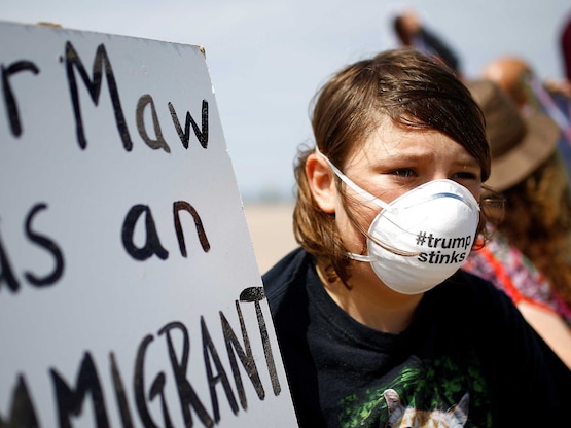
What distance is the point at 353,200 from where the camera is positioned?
4.76 ft

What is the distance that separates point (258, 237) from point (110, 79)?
1239 centimetres

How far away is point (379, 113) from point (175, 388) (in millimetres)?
780

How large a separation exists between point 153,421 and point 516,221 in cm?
201

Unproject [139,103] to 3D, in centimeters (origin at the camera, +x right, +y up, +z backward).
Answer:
(-28, 21, -112)

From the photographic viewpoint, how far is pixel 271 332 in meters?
1.24

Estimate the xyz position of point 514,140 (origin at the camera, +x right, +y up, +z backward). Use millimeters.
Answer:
(984, 315, -2645)

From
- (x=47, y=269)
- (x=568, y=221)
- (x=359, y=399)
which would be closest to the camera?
(x=47, y=269)

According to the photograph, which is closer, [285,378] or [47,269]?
[47,269]

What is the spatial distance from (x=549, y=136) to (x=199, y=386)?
2.27 meters

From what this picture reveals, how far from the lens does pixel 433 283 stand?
1410mm

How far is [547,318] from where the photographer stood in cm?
205

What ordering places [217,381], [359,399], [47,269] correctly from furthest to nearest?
1. [359,399]
2. [217,381]
3. [47,269]

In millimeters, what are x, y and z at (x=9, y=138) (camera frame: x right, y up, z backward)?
(-444, 122, -931)

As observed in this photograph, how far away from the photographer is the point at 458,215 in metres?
1.37

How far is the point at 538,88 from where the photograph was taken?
3956 mm

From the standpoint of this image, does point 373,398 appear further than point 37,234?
Yes

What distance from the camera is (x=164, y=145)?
1144 mm

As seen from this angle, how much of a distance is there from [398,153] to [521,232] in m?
1.44

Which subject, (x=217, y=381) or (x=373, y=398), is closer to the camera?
(x=217, y=381)

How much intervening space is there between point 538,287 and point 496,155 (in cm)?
64

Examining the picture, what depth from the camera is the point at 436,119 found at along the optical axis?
4.58 ft

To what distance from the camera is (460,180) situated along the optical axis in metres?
1.45
